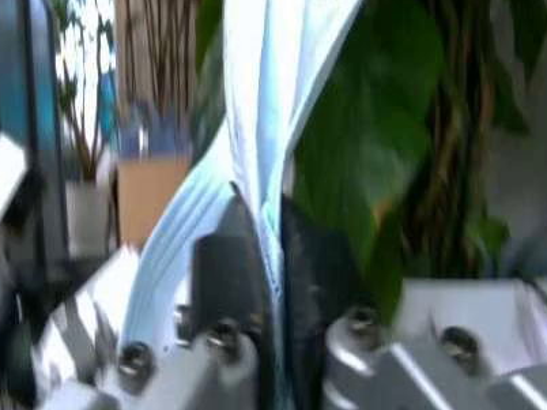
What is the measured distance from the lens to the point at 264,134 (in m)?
0.141

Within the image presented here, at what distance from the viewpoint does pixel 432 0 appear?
1.605 feet

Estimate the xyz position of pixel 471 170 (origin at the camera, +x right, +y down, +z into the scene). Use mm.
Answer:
(214, -27, 509)

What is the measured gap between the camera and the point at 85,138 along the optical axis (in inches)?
87.08

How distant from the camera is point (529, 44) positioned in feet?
2.157

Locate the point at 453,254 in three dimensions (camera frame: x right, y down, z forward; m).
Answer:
(0.196, 0.041, 0.510)

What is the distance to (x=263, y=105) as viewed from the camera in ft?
0.467

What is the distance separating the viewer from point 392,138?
402 mm

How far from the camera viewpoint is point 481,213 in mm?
511

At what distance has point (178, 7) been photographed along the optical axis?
1410mm

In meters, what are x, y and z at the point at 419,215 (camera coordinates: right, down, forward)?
(0.158, 0.010, 0.503)

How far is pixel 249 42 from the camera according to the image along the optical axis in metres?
0.143
